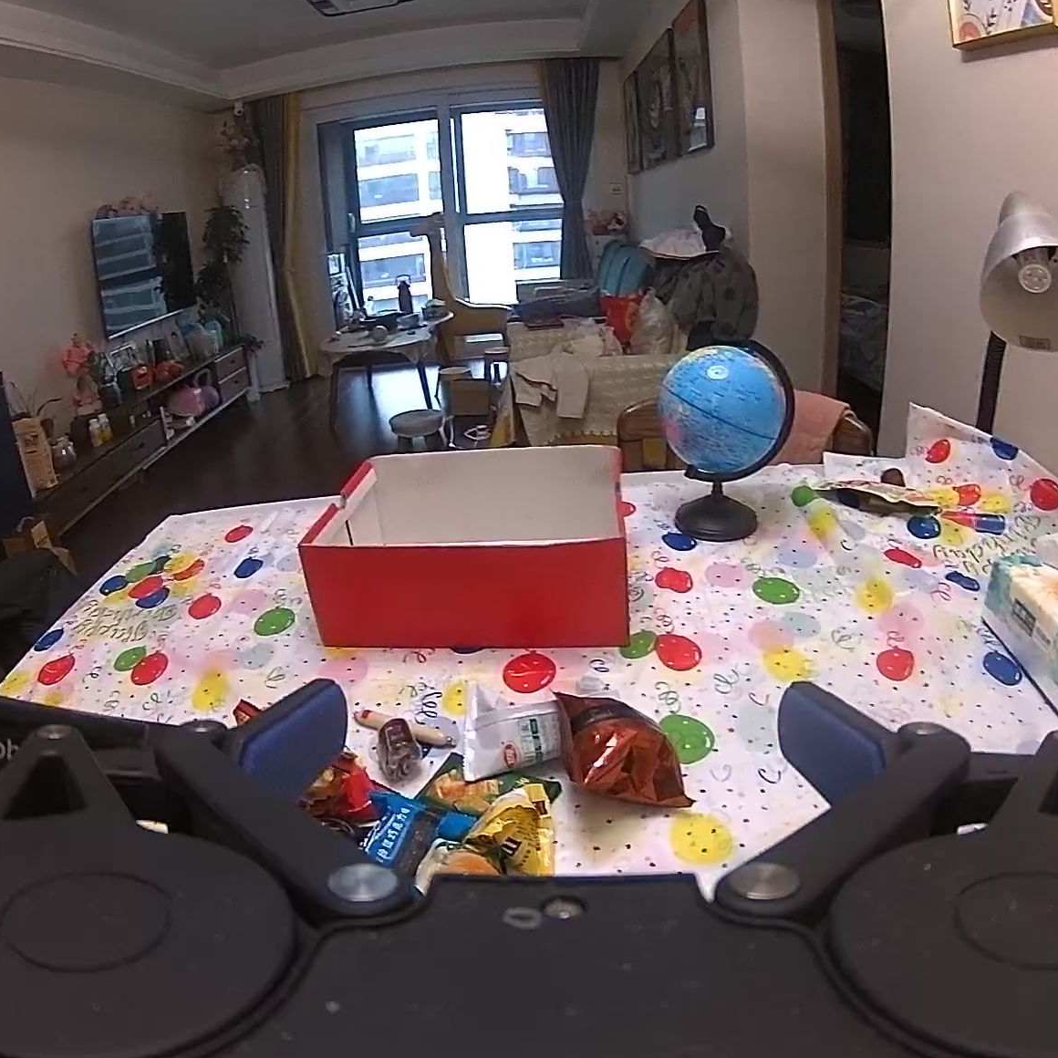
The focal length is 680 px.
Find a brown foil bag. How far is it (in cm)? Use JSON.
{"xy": [621, 750], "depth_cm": 38.2}
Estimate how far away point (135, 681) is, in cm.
53.1
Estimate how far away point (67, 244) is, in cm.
256.9
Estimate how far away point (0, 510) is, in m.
1.855
